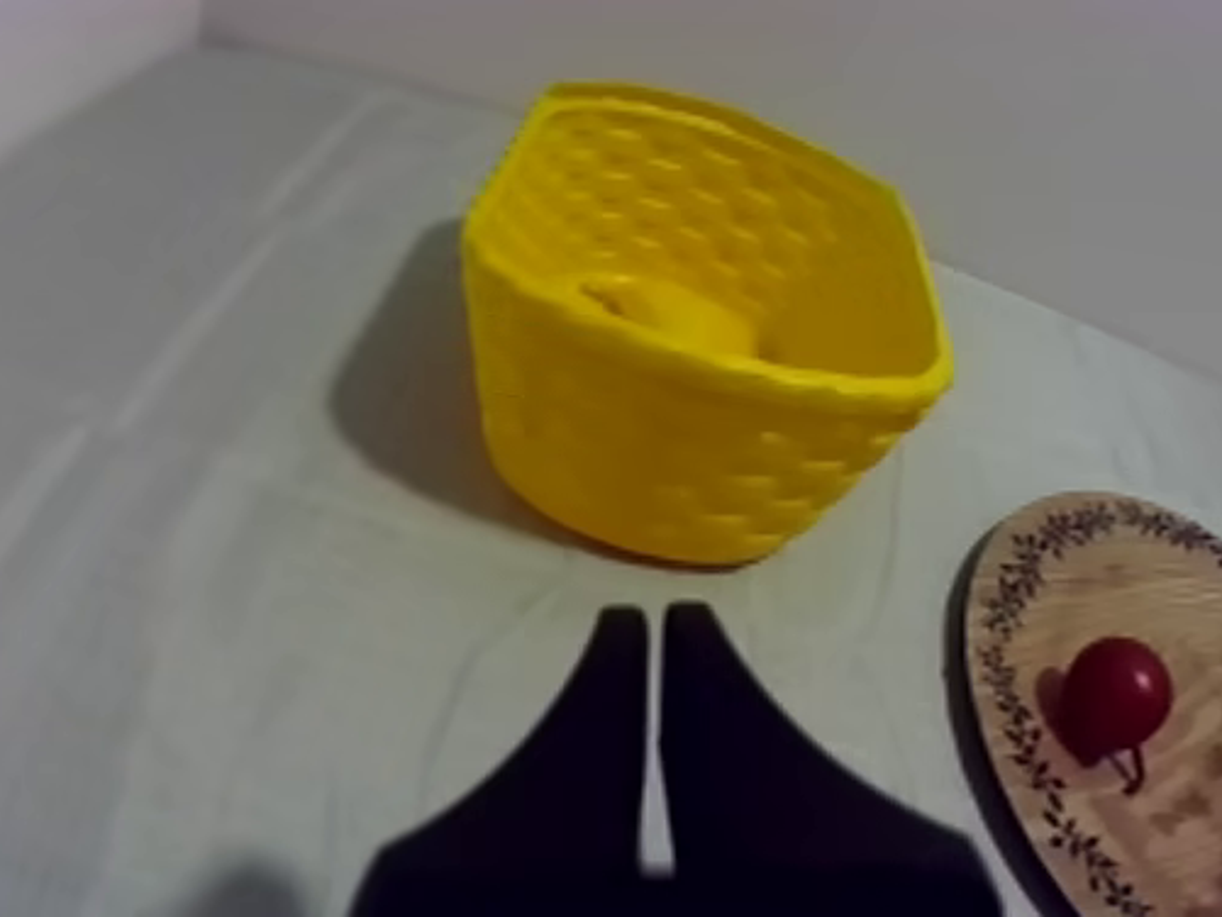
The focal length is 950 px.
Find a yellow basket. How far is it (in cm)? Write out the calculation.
Location: (684, 447)
Opposite edges: (466, 224), (894, 438)
Span in the image = √((894 − 466)² + (438 − 224)²) = 479 px
Physical span ≈ 17.9 cm
Distance from the camera = focal length × physical span ÷ span in the image = 950 × 17.9 ÷ 479 = 35.5 cm
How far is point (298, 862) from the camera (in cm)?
25.0
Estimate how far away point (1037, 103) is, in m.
0.611
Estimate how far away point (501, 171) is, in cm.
38.4
